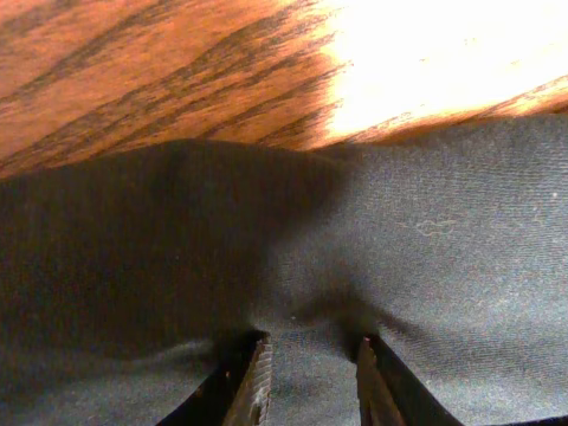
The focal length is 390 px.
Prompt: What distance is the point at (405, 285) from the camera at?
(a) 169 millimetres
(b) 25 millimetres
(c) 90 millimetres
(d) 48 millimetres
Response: (c) 90 millimetres

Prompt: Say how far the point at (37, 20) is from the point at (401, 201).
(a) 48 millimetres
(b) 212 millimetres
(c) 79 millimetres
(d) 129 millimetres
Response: (c) 79 millimetres

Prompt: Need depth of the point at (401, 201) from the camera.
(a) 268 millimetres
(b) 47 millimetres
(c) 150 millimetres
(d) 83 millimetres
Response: (d) 83 millimetres

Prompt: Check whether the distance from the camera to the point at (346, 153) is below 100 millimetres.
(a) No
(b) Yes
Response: (b) Yes

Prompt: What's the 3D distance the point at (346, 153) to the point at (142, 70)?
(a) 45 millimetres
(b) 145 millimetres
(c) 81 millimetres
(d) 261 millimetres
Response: (a) 45 millimetres

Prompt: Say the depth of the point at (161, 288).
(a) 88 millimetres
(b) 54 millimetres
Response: (a) 88 millimetres

